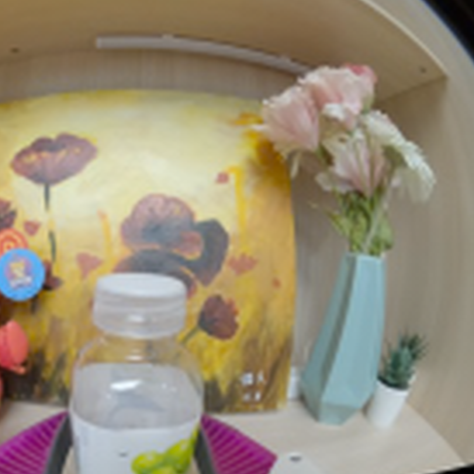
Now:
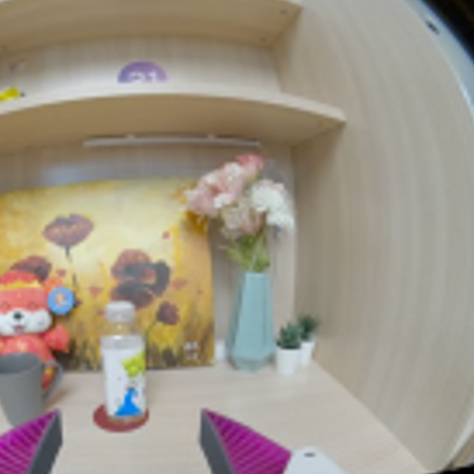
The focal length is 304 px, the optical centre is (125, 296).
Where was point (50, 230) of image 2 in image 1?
[23, 157]
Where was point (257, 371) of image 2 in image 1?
[345, 423]
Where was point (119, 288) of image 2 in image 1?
[132, 263]
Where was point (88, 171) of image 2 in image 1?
[97, 82]
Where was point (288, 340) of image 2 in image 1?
[400, 375]
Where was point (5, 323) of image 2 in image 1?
out of view
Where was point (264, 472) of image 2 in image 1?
on the gripper
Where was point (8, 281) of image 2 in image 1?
out of view
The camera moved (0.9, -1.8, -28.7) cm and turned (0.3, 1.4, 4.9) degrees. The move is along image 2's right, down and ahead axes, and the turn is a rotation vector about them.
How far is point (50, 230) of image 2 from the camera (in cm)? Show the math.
Same point in image 1: (23, 157)
Lens distortion: too large to triangulate
Estimated depth ≈ 62.3 cm
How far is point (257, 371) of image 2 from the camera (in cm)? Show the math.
Same point in image 1: (345, 423)
Lens distortion: too large to triangulate
Estimated depth ≈ 56.6 cm
